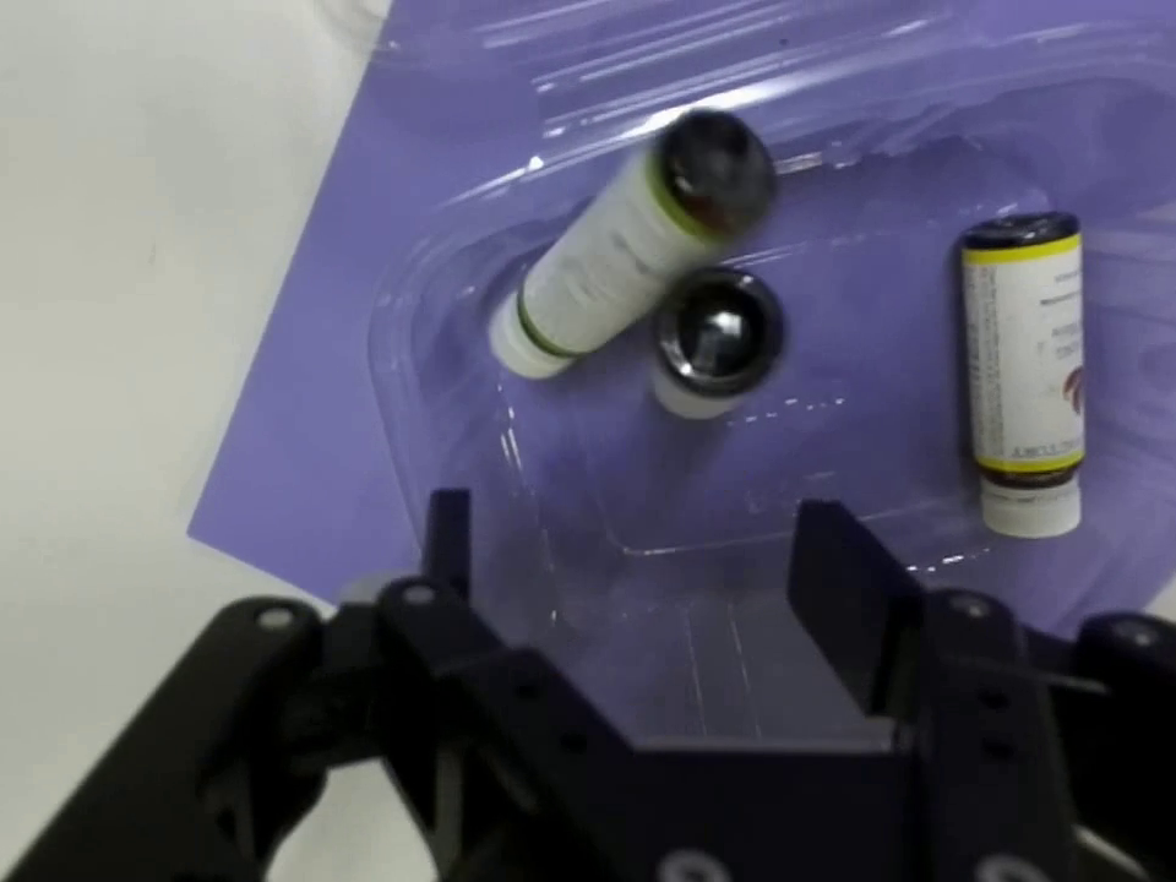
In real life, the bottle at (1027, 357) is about 82 millimeters long.
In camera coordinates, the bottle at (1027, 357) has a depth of 212 millimeters.
